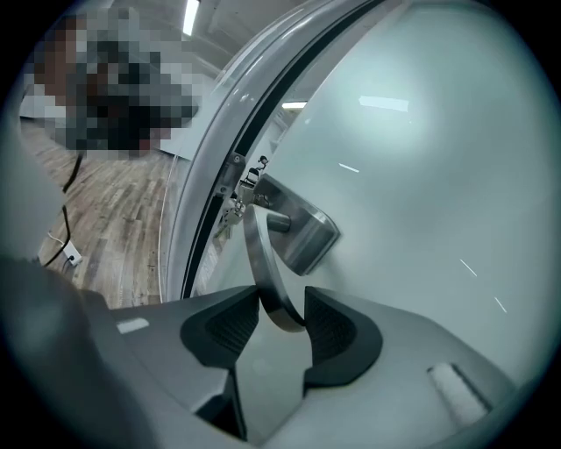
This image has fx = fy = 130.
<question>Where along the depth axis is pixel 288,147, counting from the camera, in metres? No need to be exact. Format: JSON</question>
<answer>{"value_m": 0.20}</answer>
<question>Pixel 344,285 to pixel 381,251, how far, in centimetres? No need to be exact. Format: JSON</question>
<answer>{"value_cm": 5}</answer>
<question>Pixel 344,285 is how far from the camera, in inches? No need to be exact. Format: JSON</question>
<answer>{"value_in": 5}</answer>
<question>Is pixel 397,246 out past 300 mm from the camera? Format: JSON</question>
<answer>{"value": false}</answer>
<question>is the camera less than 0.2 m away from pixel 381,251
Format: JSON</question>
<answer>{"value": true}</answer>
